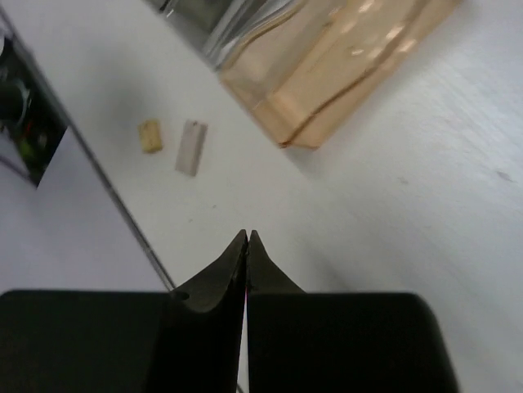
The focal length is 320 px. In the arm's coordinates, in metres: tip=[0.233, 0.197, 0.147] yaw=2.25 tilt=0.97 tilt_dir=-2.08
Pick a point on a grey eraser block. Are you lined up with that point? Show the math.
Grey eraser block: pixel (194, 131)
Going straight down, the gripper lands at: (331, 220)
Gap right in the image ≈ -0.137 m
Gap up in the image ≈ 0.084 m
Image right, in the arm's axes = (cos(yaw), sin(yaw)) = (cos(2.25), sin(2.25)) = (-0.628, 0.778)
Image up, in the arm's axes = (-sin(yaw), cos(yaw)) = (-0.778, -0.628)
Move = gap right × image right + gap up × image up = -0.137 × (-0.628, 0.778) + 0.084 × (-0.778, -0.628) = (0.021, -0.159) m
Target = tip + move = (0.233, 0.197) + (0.021, -0.159) = (0.254, 0.038) m
Length of the move = √(0.021² + (-0.159)²) = 0.160 m
Lined up (within 0.02 m)? 0.160 ≥ 0.02, so no
